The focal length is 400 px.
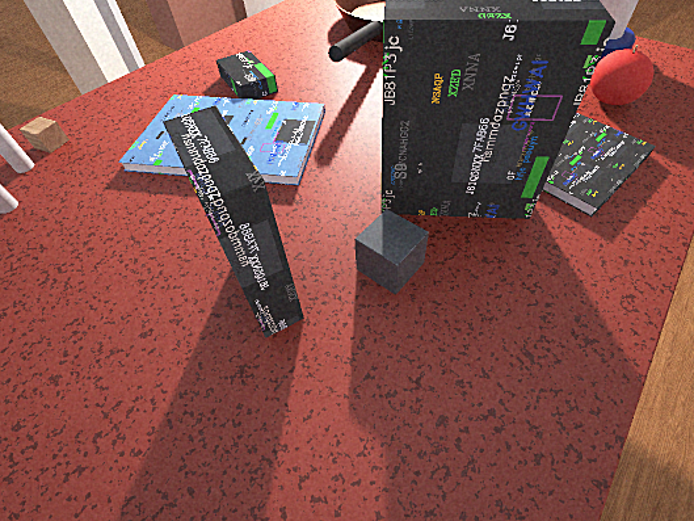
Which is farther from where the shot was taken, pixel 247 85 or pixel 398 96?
pixel 247 85

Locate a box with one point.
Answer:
(247,75)

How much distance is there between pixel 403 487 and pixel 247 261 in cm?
19.2

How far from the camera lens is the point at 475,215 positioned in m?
0.430

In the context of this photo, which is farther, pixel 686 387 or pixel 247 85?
pixel 686 387

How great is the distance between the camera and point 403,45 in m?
0.293

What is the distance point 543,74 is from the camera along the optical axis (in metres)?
0.298

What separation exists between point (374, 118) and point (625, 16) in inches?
16.14

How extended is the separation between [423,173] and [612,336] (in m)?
0.223

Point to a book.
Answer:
[255,125]

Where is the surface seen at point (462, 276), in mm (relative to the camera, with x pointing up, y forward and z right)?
(-15, 388, 113)

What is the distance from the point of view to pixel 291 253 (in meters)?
0.417

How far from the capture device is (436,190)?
1.335ft

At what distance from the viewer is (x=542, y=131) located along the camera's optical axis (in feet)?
1.111

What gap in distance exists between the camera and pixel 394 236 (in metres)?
0.360

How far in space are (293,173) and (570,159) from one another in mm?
329

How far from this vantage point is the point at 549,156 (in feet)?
1.177

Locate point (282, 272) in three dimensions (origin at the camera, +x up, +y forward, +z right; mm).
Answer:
(-9, 306, -49)

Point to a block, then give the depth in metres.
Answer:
(45, 134), 0.528 metres

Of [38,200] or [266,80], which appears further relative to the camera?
[266,80]
